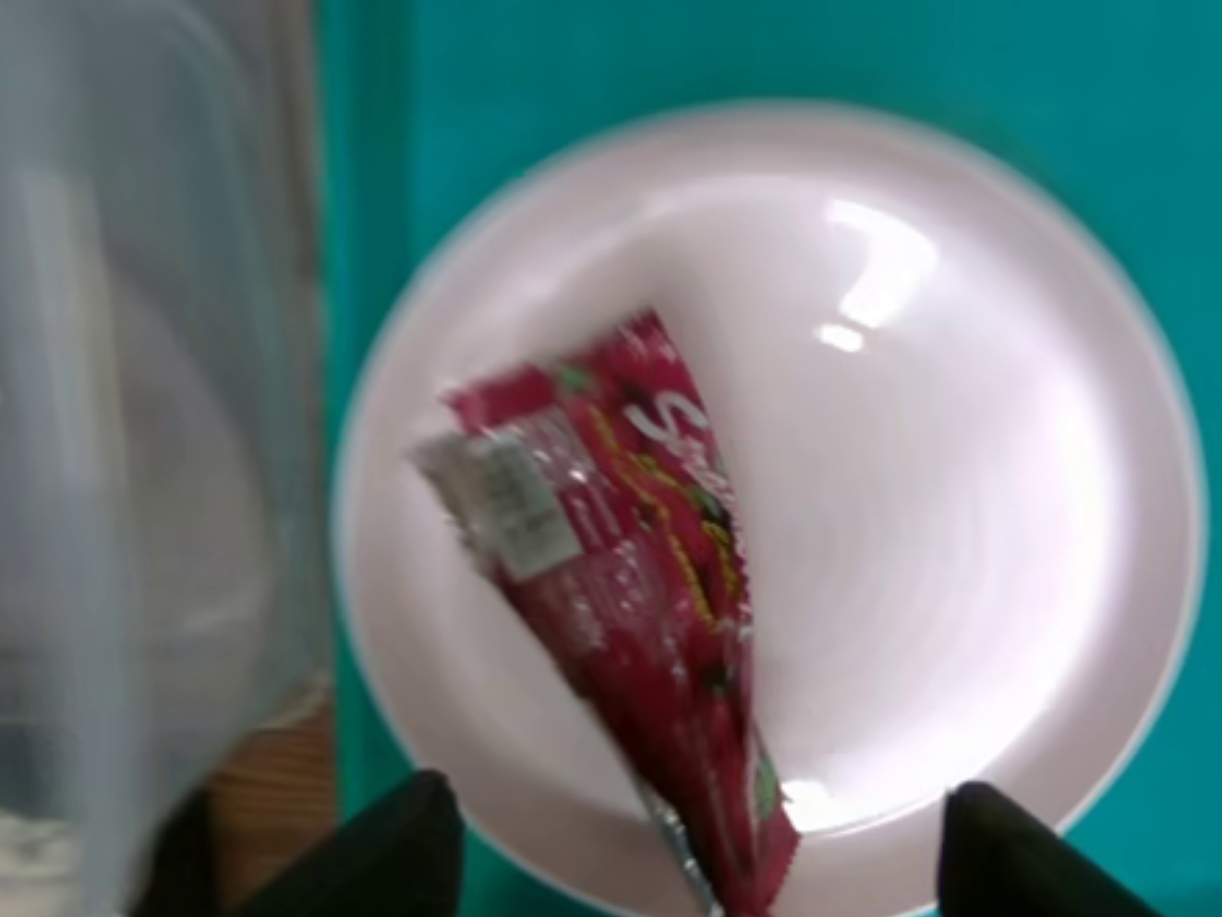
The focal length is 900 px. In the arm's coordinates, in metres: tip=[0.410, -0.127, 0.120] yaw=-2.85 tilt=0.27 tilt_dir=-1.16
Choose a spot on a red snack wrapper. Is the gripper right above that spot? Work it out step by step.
Red snack wrapper: pixel (580, 483)
Spot straight below the gripper: (715, 577)
Gap right in the picture ≈ -0.029 m
Gap up in the picture ≈ 0.018 m
Picture right, in the arm's axes = (cos(yaw), sin(yaw)) = (cos(-2.85), sin(-2.85)) = (-0.958, -0.287)
Picture up, in the arm's axes = (-sin(yaw), cos(yaw)) = (0.287, -0.958)
Move = gap right · picture right + gap up · picture up = -0.029 · (-0.958, -0.287) + 0.018 · (0.287, -0.958) = (0.033, -0.009) m
Target = tip + move = (0.410, -0.127) + (0.033, -0.009) = (0.443, -0.136) m
Distance to move = √(0.033² + (-0.009)²) = 0.034 m
Lined up (within 0.02 m)? 0.034 ≥ 0.02, so no
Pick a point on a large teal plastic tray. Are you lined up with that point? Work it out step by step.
Large teal plastic tray: pixel (1215, 120)
Spot straight below the gripper: (715, 577)
Gap right in the picture ≈ 0.104 m
Gap up in the picture ≈ 0.096 m
Picture right, in the arm's axes = (cos(yaw), sin(yaw)) = (cos(-2.85), sin(-2.85)) = (-0.958, -0.287)
Picture up, in the arm's axes = (-sin(yaw), cos(yaw)) = (0.287, -0.958)
Move = gap right · picture right + gap up · picture up = 0.104 · (-0.958, -0.287) + 0.096 · (0.287, -0.958) = (-0.072, -0.122) m
Target = tip + move = (0.410, -0.127) + (-0.072, -0.122) = (0.338, -0.249) m
Distance to move = √((-0.072)² + (-0.122)²) = 0.142 m
Lined up (within 0.02 m)? 0.142 ≥ 0.02, so no
